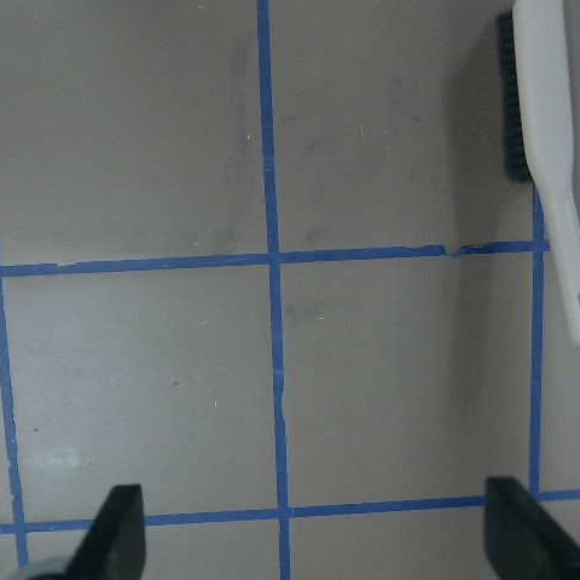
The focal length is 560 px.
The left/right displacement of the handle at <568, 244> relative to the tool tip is nine inches right.
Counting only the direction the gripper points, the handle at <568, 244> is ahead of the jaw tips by eleven inches.
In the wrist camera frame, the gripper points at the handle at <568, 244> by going up.
